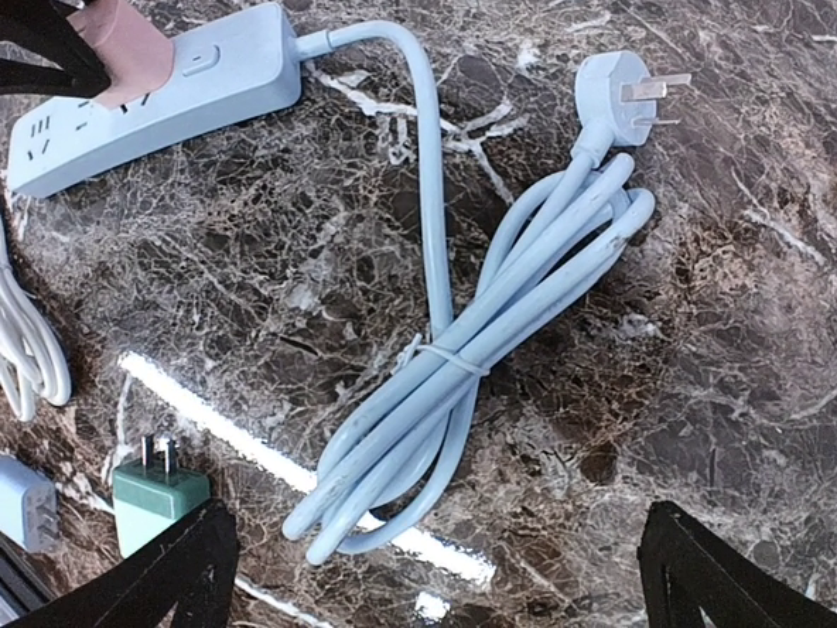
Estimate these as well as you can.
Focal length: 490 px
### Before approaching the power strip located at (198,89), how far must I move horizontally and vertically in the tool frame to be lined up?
Left 3.9 inches, up 3.5 inches

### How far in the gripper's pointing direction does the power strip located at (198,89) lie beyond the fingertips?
Around 5.0 inches

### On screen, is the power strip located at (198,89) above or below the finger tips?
Above

